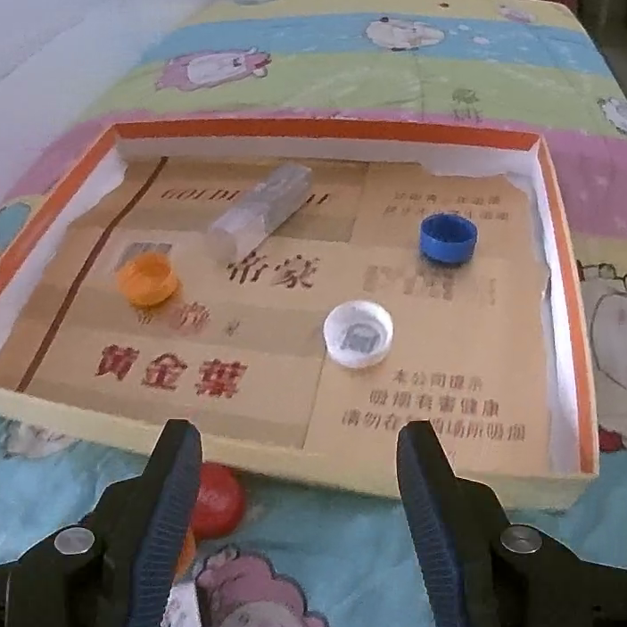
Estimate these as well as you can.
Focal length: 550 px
**Question:** Estimate the distance that separates the red cap at 219,500 and the white cap at 357,334. (in mm)
**Answer:** 96 millimeters

**Question:** How much jaw opening does the white cap at 357,334 require (mm)?
**Answer:** 31 millimeters

**Question:** Work out whether the white cap at 357,334 or the blue cap at 447,239 is the more distant one.
**Answer:** the blue cap

**Question:** please estimate depth for the red cap at 219,500
(in mm)
**Answer:** 195 millimeters

